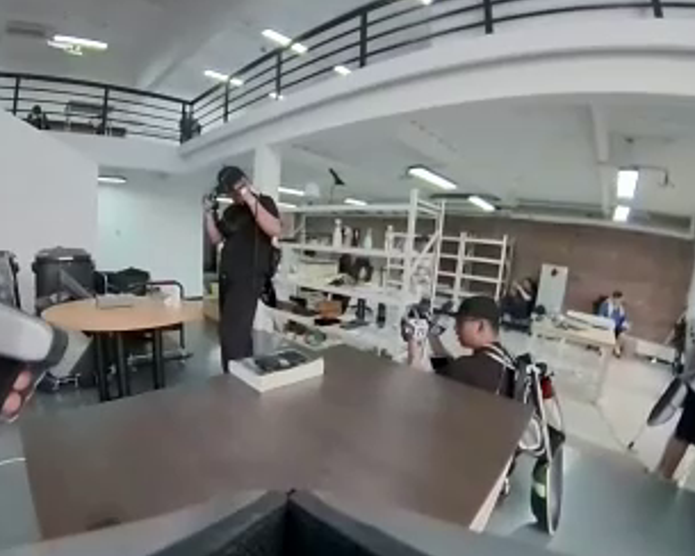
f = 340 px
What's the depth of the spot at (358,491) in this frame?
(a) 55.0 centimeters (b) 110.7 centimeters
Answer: (a)
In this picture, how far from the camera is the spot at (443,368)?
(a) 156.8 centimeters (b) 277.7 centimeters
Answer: (a)
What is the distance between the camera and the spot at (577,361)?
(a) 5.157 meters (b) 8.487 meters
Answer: (a)
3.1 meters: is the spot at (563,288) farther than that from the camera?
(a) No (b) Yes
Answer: (b)
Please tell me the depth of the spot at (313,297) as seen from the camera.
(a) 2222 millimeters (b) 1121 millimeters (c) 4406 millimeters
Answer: (c)
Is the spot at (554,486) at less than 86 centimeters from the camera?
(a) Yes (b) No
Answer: (b)
